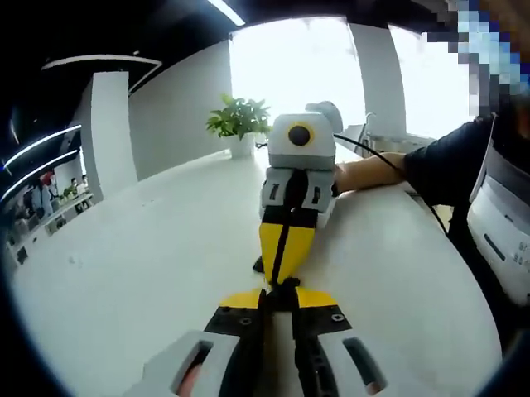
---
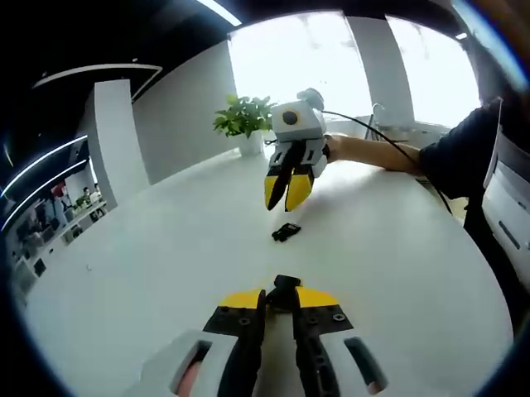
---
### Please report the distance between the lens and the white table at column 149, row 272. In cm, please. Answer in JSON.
{"answer_cm": 17.0}

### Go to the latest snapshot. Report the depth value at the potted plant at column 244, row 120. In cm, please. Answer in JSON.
{"answer_cm": 79.8}

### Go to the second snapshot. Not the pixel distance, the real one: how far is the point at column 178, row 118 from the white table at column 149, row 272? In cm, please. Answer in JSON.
{"answer_cm": 301.6}

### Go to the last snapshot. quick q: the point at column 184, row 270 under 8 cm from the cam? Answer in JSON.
{"answer": false}

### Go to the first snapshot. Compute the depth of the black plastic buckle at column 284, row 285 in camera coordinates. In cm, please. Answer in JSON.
{"answer_cm": 12.1}

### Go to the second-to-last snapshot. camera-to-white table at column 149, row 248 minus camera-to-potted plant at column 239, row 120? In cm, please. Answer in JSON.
{"answer_cm": -60.0}

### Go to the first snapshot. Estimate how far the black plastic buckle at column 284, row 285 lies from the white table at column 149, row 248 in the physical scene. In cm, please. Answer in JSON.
{"answer_cm": 19.5}

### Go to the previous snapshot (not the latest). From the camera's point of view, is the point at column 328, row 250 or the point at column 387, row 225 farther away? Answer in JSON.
{"answer": "point at column 387, row 225"}

